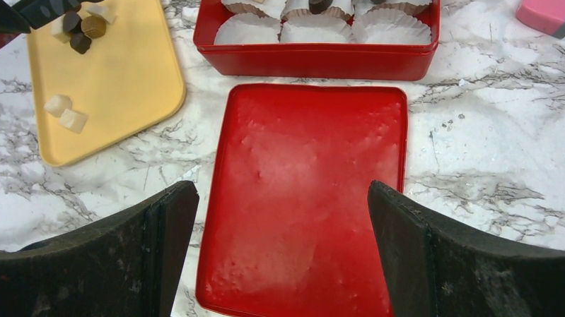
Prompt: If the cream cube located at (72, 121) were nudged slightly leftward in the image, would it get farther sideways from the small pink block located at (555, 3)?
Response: yes

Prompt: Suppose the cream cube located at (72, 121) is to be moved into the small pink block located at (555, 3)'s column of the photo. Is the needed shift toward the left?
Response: no

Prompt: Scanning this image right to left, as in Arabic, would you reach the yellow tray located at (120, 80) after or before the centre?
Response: after

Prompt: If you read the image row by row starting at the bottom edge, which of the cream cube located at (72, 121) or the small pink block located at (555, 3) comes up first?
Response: the cream cube

